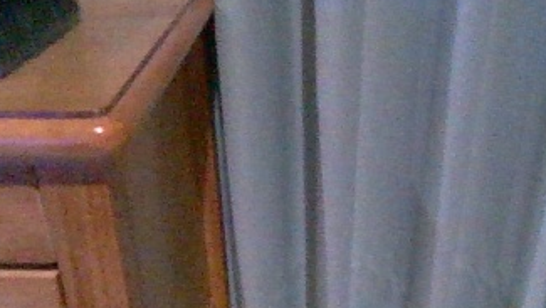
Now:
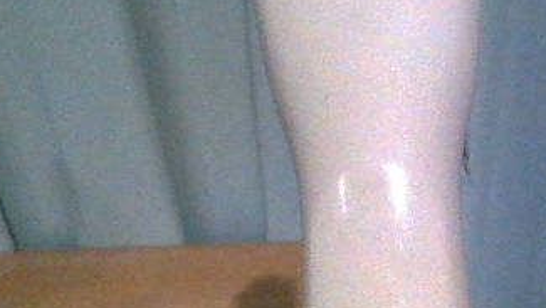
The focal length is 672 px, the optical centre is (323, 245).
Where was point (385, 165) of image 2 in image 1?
out of view
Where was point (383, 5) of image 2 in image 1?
out of view
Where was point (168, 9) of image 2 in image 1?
out of view
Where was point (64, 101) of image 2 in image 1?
out of view
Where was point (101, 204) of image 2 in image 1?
out of view
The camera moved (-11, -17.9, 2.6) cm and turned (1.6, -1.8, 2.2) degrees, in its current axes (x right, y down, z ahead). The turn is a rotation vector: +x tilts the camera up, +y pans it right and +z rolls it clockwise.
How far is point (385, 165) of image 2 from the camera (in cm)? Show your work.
Same point in image 1: out of view, so can't triangulate
Depth by eye: about 8.8 cm
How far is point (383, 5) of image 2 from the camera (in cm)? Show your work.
Same point in image 1: out of view, so can't triangulate
Depth by eye: about 9.2 cm
